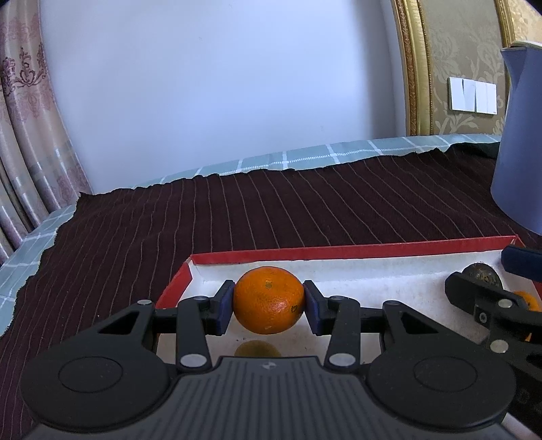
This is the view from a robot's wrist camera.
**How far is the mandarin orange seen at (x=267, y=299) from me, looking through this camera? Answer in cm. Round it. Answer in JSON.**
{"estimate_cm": 12}

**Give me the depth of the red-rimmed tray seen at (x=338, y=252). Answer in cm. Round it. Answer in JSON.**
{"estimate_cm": 20}

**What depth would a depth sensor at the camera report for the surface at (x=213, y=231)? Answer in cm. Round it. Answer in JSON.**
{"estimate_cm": 31}

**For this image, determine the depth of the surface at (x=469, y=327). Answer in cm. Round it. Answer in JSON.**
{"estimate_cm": 14}

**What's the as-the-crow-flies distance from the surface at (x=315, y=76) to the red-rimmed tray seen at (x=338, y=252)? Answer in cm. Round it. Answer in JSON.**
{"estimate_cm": 59}

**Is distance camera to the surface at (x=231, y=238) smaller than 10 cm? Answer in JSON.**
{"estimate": false}

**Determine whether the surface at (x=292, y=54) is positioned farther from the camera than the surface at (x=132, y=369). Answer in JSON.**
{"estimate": true}

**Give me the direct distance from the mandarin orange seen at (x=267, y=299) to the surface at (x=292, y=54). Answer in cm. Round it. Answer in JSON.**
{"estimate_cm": 67}

